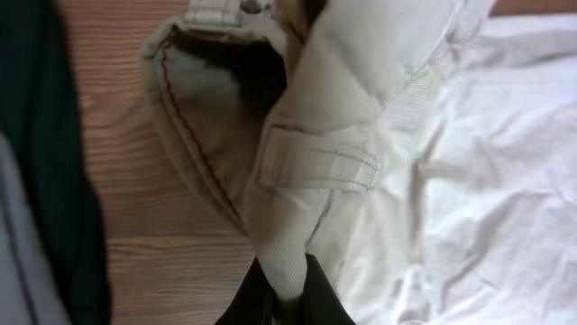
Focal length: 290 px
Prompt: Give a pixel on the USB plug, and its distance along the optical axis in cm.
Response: Not visible

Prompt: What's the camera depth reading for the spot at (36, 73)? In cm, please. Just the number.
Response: 20.9

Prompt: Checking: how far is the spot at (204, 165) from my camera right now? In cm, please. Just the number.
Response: 19.8

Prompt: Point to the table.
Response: (135, 181)

